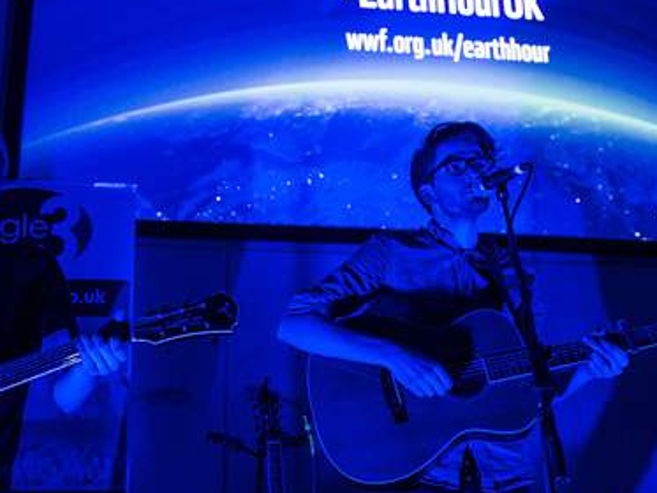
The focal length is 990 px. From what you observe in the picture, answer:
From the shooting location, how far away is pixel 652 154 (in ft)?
14.0

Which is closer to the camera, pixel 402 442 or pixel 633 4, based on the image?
pixel 402 442

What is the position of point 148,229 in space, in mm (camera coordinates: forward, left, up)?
(3818, 699, 65)

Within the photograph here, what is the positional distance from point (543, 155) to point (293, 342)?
1.72 m

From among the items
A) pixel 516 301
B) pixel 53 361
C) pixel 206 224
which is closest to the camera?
pixel 53 361

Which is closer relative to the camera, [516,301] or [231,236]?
[516,301]

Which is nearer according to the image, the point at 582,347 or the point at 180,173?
the point at 582,347

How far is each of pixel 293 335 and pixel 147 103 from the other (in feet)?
4.99

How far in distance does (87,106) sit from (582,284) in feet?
6.99

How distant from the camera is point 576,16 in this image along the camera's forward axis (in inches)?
174

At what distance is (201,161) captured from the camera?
12.9 feet

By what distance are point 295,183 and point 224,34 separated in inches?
28.5

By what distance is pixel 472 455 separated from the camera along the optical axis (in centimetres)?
268

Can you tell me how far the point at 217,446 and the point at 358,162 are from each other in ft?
4.11

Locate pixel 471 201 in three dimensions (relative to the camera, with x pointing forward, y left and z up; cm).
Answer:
(303, -43, 14)

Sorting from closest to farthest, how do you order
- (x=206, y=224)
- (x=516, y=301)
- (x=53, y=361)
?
(x=53, y=361), (x=516, y=301), (x=206, y=224)

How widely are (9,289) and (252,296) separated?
4.02 feet

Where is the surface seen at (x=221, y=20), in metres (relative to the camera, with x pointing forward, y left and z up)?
(4.14, 0.45, 0.95)

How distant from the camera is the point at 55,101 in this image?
12.9ft

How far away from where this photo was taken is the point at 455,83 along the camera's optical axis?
4.19 m

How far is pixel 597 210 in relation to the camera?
414cm

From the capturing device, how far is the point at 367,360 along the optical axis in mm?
2796

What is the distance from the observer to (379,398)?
284 cm
